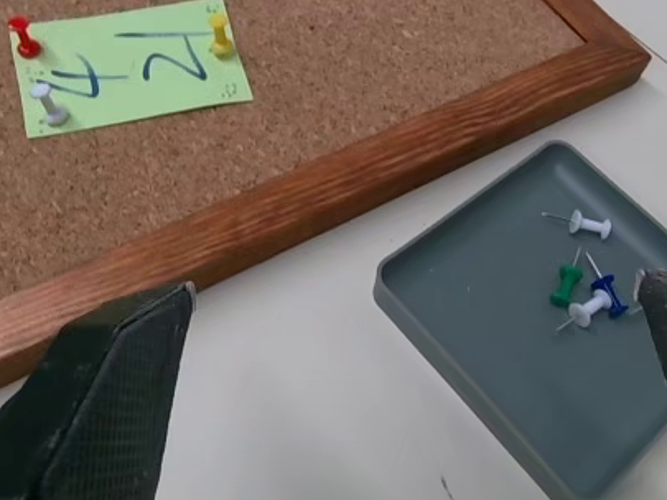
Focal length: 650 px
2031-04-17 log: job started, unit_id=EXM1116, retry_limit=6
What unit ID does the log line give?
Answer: The unit ID in the log line is EXM1116.
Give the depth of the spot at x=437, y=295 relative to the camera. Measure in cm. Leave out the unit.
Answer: 21.5
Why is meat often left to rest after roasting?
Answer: So it keeps its juices
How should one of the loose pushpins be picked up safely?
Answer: Grip it by its plastic handle and keep clear of the sharp metal point.
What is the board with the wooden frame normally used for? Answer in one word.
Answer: Pinning
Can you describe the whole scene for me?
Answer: A wood-framed board and a shallow tray lie on a white surface. A piece of paper with handwriting is fixed to the board, and a few loose pushpins sit in the tray. Dark gripper parts show at the left and right edges.
